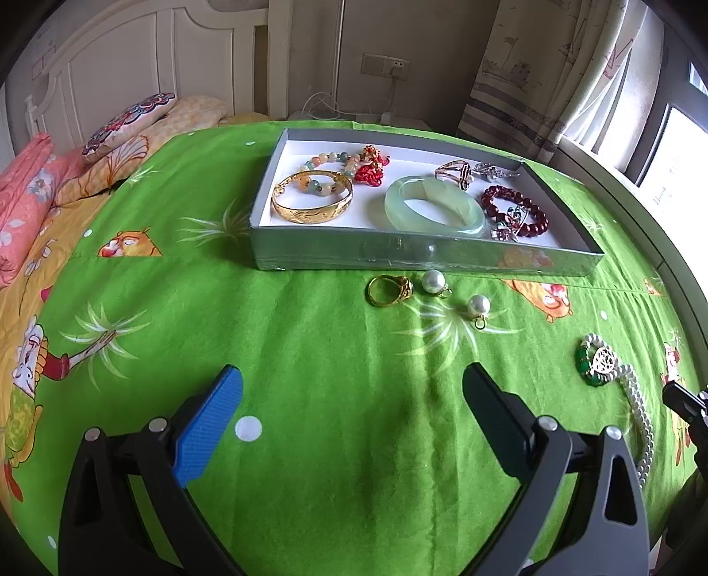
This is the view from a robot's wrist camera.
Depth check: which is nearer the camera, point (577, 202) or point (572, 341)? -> point (572, 341)
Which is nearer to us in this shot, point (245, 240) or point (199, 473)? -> point (199, 473)
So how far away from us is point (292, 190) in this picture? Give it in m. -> 0.204
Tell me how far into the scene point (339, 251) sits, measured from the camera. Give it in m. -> 0.147
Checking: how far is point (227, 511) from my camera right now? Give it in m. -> 0.076
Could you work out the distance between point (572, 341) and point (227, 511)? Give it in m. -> 0.225
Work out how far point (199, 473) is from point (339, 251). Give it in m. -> 0.123
